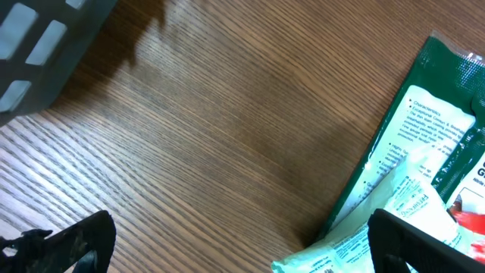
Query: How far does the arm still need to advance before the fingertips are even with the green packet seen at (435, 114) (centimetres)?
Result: around 9.6 cm
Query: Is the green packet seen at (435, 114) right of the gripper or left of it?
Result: right
